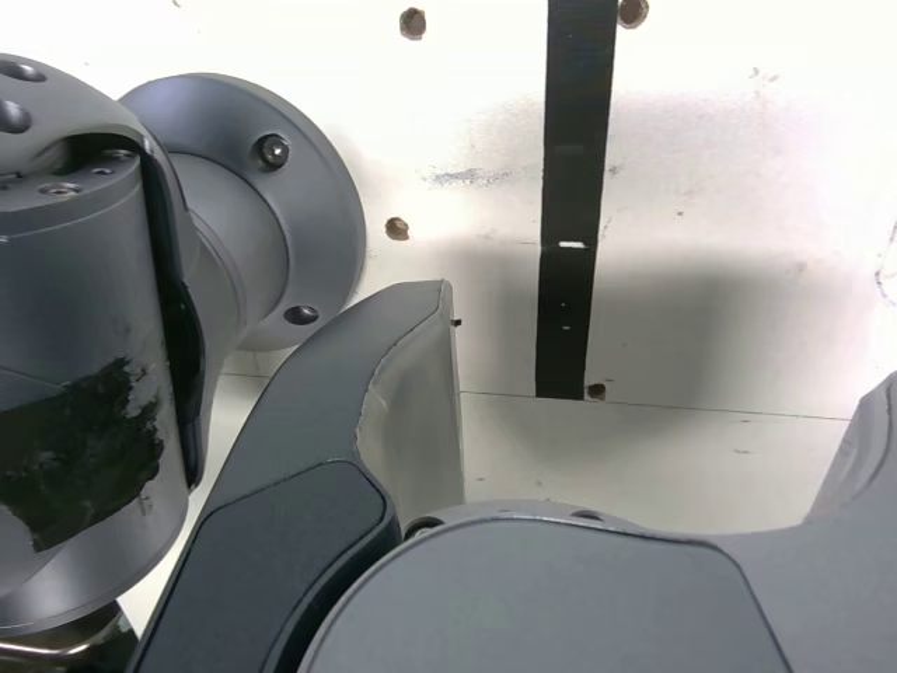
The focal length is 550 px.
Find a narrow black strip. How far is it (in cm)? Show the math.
Pixel: (575, 211)
Edge pixels: (541, 197), (600, 200)
Span in the image = √((600 - 541)² + (200 - 197)²) = 59 px
Real span ≈ 2.0 cm
Depth = focal length × real span / span in the image = 550 × 2.0 / 59 = 18.6 cm
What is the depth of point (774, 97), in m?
0.160
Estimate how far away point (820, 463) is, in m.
0.225
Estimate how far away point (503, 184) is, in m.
0.186
